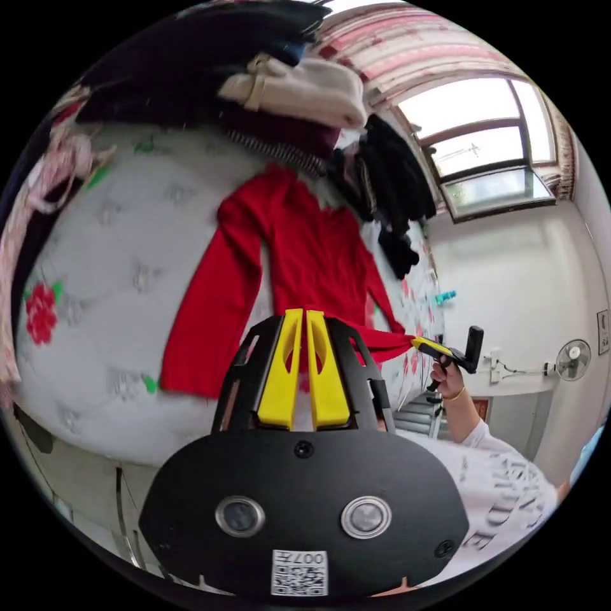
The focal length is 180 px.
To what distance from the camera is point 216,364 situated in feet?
0.695

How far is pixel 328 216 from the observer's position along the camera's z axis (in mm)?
424

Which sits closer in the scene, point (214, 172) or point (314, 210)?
point (214, 172)

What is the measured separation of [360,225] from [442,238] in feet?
5.956

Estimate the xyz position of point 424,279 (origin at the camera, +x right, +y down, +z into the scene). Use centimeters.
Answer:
(94.9, -25.5, 125.1)

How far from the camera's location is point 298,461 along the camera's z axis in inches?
1.68

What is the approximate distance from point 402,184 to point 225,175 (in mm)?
404

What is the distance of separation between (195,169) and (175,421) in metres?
0.373

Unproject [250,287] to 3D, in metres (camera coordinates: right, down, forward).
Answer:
(-0.084, -0.036, 0.257)

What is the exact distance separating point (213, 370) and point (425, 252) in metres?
1.967

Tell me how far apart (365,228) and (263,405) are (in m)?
0.642

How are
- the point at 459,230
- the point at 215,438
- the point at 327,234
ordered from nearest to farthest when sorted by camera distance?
the point at 215,438 → the point at 327,234 → the point at 459,230

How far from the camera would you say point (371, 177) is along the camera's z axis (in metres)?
0.355

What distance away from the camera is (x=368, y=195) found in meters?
0.394

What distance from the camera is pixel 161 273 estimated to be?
0.179m

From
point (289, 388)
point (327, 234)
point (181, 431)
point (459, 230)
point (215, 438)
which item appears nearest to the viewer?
point (215, 438)

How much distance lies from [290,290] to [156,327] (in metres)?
0.212

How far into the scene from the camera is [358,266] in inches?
18.37

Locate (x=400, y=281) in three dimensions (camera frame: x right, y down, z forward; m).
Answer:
(0.432, -0.137, 0.756)

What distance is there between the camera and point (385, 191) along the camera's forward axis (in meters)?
0.375

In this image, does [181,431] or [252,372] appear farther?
[181,431]

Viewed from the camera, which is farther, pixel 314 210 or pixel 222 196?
pixel 314 210

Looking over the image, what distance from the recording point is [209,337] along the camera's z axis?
0.213 m
